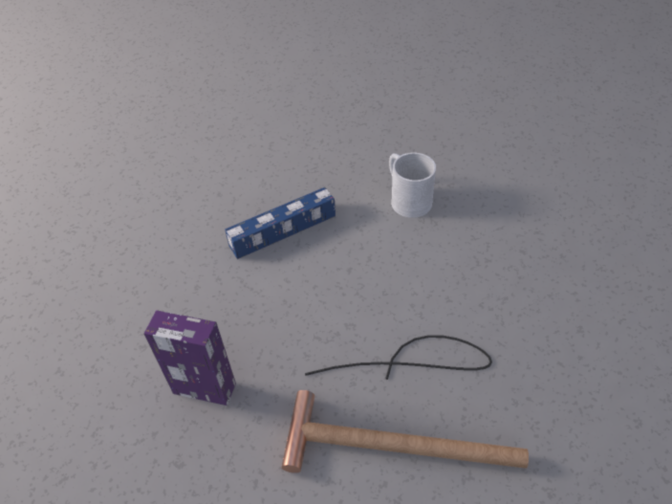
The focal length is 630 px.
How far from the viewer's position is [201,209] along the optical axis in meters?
1.186

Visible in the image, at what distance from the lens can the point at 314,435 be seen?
86.4 centimetres

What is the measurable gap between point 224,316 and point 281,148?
1.369 feet

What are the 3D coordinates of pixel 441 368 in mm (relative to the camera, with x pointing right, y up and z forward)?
(158, -175, 948)

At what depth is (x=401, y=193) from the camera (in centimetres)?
111.6

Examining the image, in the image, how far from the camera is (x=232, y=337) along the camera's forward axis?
999 mm

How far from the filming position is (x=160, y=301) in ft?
3.446

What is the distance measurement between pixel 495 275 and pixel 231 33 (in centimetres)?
95.1

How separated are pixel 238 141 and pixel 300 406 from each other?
2.085 feet

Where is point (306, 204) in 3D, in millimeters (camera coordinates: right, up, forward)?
(-53, 85, 1120)

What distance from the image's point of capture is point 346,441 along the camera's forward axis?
859mm

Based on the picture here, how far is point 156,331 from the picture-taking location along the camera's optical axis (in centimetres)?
81.5

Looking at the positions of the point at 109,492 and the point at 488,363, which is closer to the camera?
the point at 109,492

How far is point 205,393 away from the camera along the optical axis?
0.907m

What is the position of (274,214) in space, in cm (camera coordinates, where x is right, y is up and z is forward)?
(-10.7, 6.5, 110.6)

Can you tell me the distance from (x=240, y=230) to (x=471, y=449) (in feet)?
1.699

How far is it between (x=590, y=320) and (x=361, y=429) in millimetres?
409

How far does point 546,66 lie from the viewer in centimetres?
144.4

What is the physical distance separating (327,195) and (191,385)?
16.43 inches
